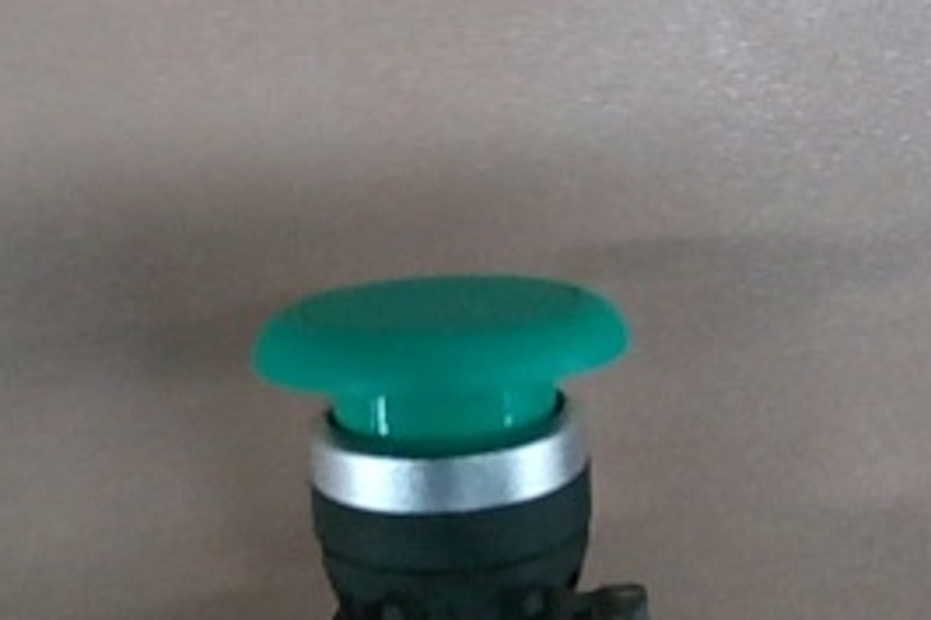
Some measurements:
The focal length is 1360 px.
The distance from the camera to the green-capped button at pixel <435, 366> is 5 in.
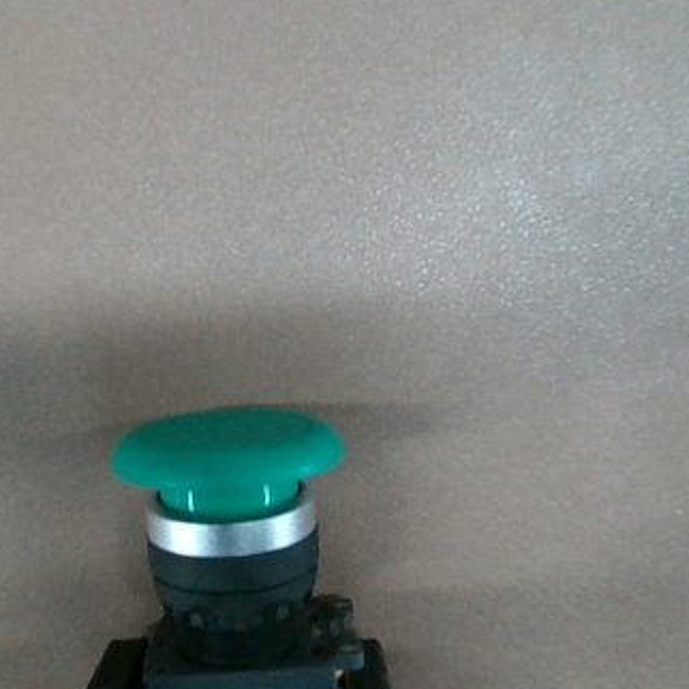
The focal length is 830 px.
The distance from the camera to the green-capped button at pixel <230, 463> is 5 in.
